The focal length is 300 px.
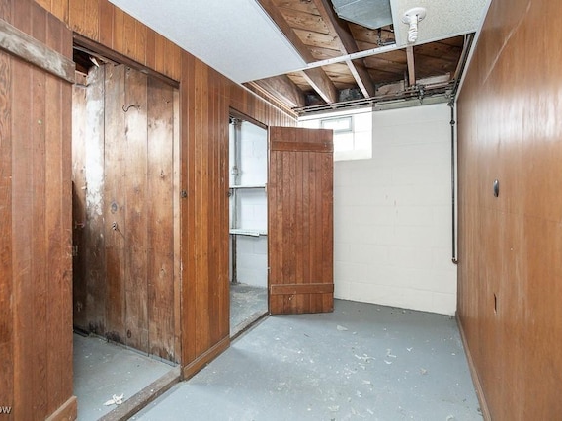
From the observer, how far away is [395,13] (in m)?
1.70

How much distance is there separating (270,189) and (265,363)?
5.46 feet

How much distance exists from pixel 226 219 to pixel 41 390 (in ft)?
5.16

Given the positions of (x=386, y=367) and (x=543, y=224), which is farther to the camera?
(x=386, y=367)

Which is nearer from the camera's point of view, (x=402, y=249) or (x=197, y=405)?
(x=197, y=405)

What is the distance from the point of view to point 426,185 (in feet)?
10.8

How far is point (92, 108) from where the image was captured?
246cm

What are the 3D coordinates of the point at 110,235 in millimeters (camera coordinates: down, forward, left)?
(202, 2403, 1403)

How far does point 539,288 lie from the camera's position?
981 millimetres

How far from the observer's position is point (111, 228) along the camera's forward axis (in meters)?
2.40

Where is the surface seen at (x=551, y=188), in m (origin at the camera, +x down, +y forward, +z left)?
(-0.06, 0.89, -0.79)

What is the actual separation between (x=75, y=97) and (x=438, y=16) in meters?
2.81

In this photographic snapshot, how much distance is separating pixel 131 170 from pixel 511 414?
258cm

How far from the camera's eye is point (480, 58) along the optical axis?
1.82 metres

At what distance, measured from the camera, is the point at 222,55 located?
2150 mm

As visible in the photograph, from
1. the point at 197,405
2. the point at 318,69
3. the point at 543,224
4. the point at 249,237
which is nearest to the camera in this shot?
the point at 543,224

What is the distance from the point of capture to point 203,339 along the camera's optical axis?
224 centimetres

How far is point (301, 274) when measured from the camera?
3.25 meters

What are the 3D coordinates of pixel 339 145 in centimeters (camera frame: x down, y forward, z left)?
(-82, 375, -72)

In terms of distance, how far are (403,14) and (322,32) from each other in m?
0.81

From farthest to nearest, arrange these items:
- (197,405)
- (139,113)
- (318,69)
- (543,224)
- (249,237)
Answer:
(249,237) → (318,69) → (139,113) → (197,405) → (543,224)

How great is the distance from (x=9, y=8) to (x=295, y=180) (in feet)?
8.07

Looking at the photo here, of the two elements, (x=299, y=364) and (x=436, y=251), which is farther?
(x=436, y=251)
